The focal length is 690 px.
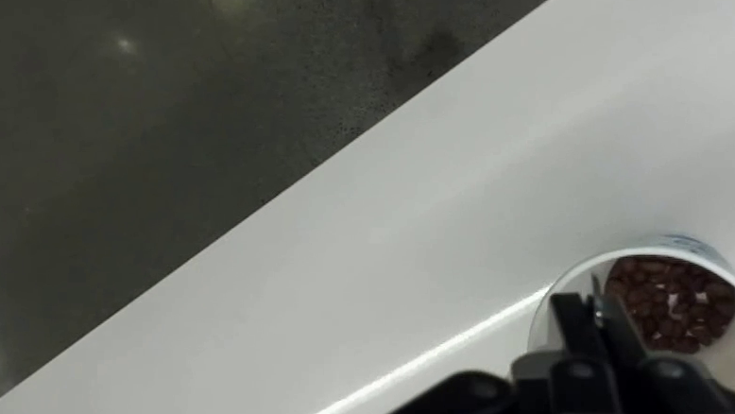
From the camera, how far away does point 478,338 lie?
387 millimetres

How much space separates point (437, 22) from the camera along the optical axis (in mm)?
1306

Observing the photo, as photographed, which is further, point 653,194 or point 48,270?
point 48,270

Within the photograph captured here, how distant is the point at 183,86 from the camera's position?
1.595 meters

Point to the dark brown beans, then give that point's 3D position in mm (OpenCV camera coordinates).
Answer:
(676, 306), at (152, 49, 322)

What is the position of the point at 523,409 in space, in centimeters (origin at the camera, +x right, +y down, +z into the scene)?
(2.8, 3.6, 12.0)

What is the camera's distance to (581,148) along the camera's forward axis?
347 millimetres

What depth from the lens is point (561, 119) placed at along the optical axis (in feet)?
1.150

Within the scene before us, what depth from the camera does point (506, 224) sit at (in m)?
0.371

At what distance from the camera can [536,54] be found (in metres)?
0.354

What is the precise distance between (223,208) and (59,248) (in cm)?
50.0

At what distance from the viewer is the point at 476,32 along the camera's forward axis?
4.179 feet

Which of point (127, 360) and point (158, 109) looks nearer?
point (127, 360)

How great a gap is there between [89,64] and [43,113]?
7.17 inches

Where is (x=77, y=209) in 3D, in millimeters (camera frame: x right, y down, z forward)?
(-683, 10, 1776)

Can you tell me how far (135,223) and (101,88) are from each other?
1.025 ft

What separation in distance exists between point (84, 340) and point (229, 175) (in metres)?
1.053
